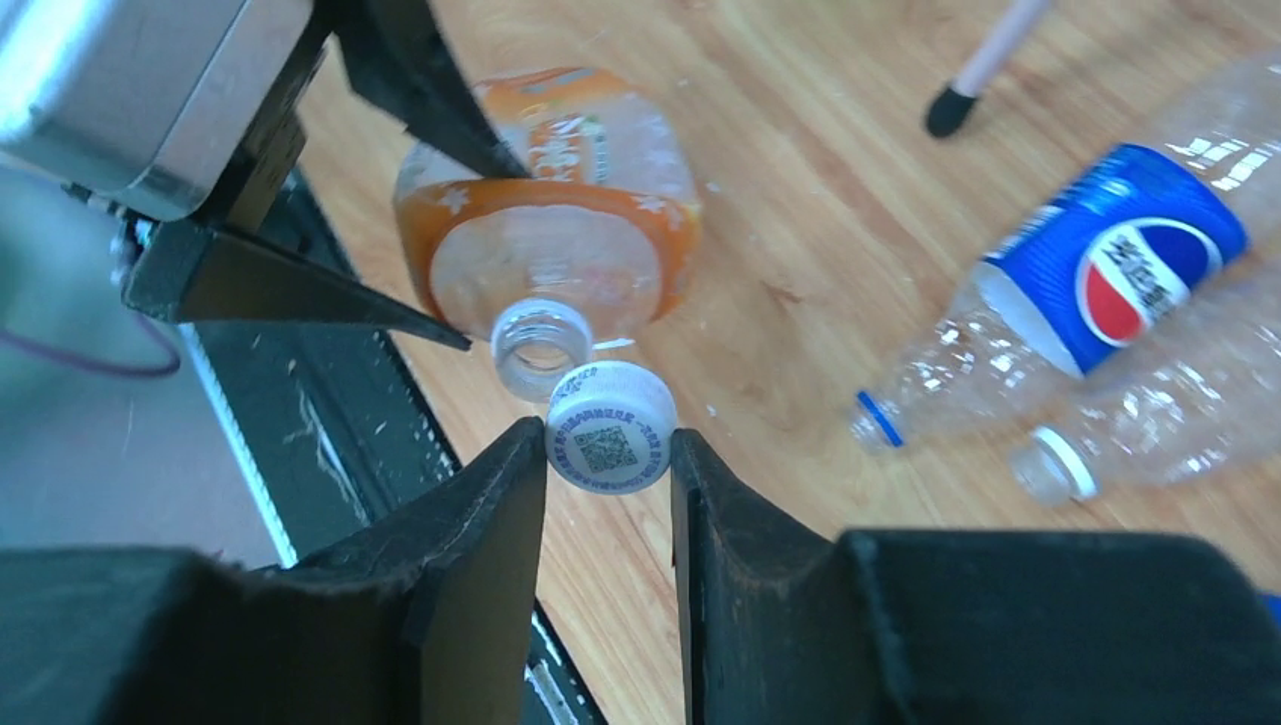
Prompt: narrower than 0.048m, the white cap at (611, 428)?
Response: Yes.

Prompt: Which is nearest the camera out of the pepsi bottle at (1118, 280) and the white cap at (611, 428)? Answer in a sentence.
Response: For the pepsi bottle at (1118, 280) versus the white cap at (611, 428), closer to the camera is the white cap.

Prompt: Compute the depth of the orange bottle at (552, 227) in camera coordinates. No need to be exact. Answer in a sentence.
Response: From the viewpoint of this photo, the orange bottle at (552, 227) is 0.21m away.

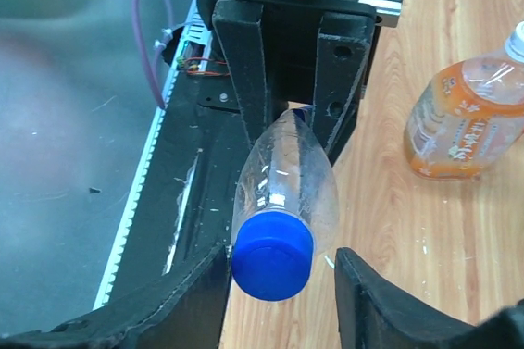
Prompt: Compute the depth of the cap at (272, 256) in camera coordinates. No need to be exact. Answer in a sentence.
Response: From the viewpoint of this photo, the cap at (272, 256) is 0.14m away.

